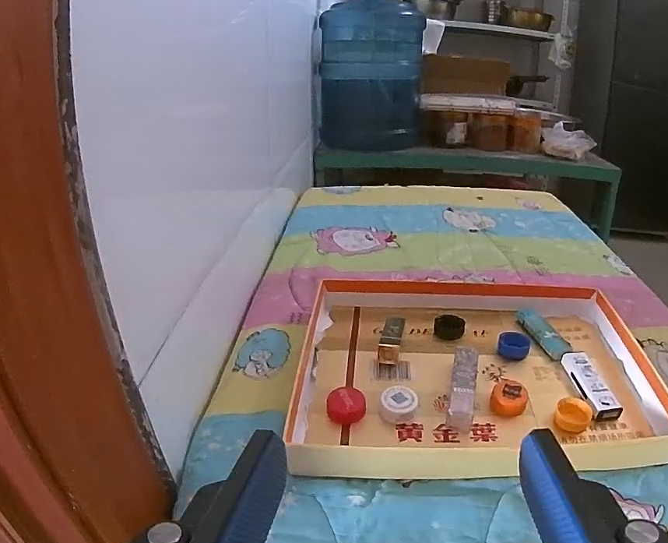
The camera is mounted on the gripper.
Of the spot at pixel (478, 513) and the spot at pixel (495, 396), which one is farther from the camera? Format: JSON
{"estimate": "spot at pixel (495, 396)"}
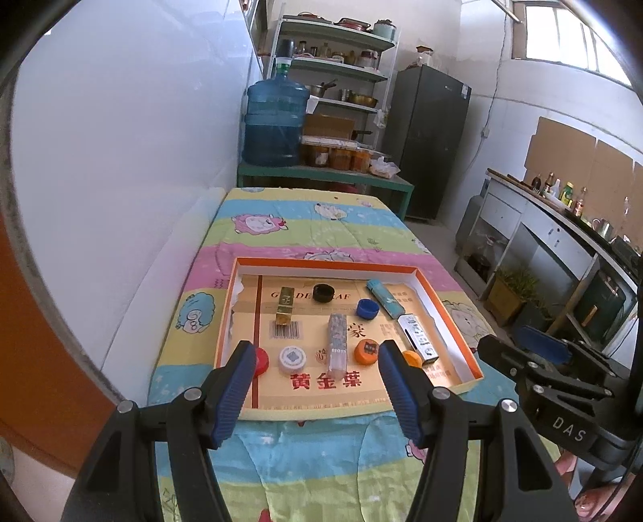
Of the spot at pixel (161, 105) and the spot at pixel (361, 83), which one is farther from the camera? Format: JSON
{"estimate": "spot at pixel (361, 83)"}
